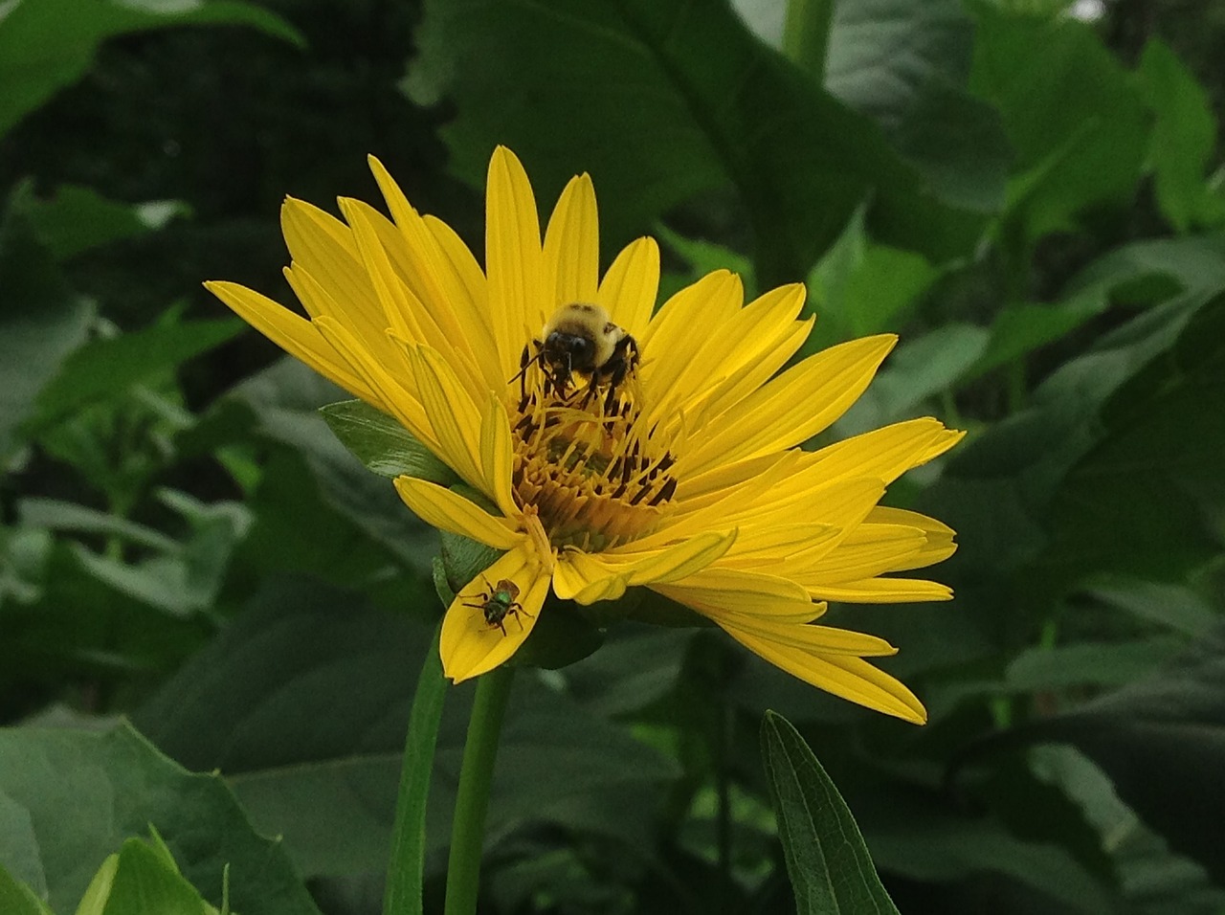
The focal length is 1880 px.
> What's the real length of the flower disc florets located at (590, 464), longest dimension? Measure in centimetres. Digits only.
2
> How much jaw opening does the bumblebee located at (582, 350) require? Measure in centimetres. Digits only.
1
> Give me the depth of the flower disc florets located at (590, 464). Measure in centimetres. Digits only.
20
